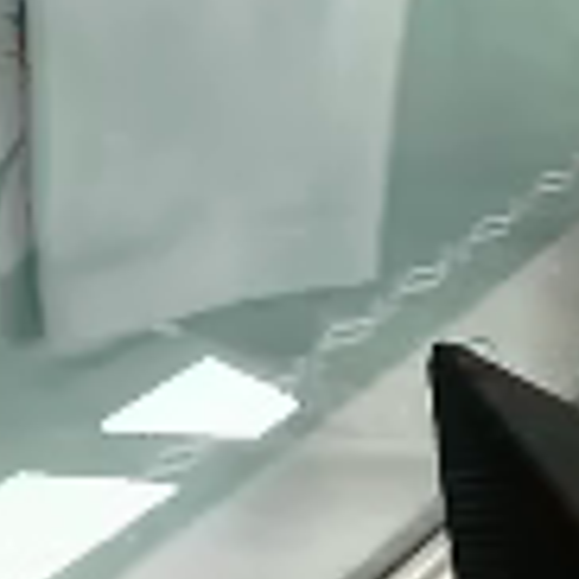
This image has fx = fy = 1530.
Operator: What is the distance between the camera and point (302, 295)?
1. 0.434m
2. 0.283m
Robot: 1.
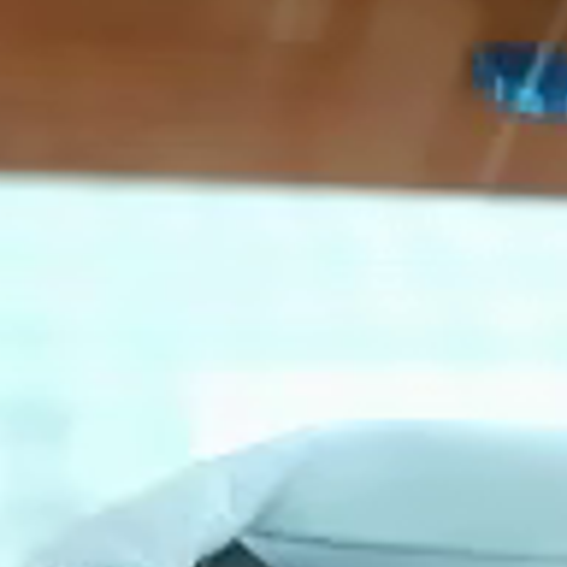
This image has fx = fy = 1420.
Operator: What is the distance between the camera and point (79, 203)?
1. 0.956m
2. 0.455m
Robot: 1.
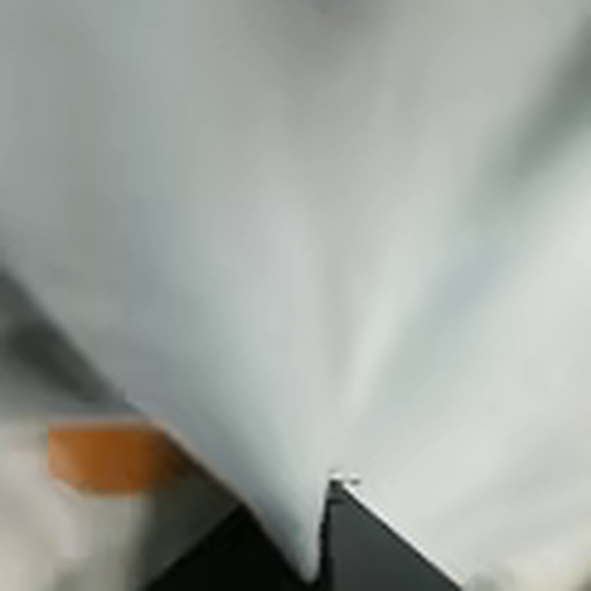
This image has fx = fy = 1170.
Operator: What is the distance between the camera and point (108, 530)?
1. 0.084m
2. 0.174m
3. 0.121m
Robot: 2.
